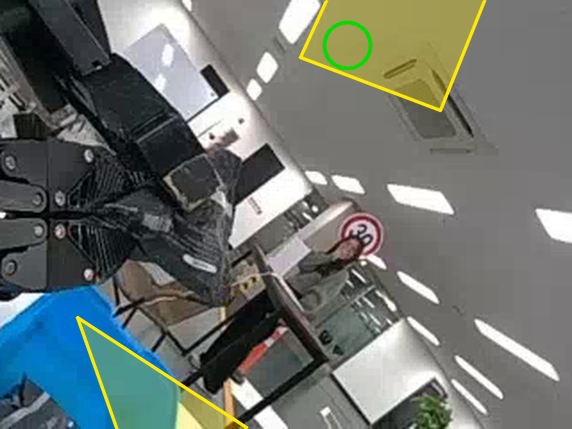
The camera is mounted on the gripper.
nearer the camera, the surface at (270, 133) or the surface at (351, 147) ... the surface at (351, 147)
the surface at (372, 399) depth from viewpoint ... 658 centimetres
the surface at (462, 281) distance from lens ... 455 centimetres
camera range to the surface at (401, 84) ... 322 centimetres
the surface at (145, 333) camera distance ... 269 centimetres
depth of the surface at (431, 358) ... 687 centimetres
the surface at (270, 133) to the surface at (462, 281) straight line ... 391 centimetres
